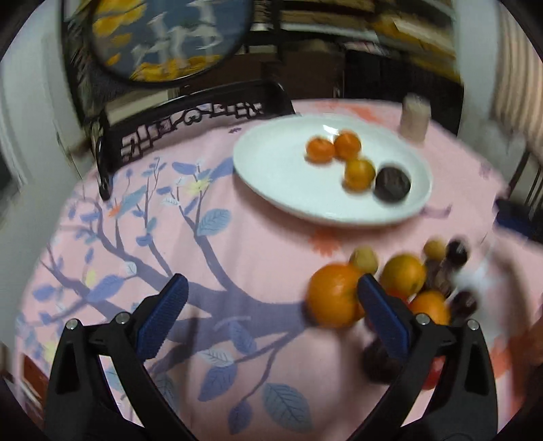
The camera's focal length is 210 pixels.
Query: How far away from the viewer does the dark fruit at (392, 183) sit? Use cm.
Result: 19 centimetres
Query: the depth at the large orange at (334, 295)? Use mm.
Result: 113 millimetres
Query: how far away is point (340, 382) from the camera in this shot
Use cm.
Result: 10 centimetres
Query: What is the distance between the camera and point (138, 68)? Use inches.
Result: 9 inches
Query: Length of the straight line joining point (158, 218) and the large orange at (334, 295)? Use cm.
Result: 20 centimetres
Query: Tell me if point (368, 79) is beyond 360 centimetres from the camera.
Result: no
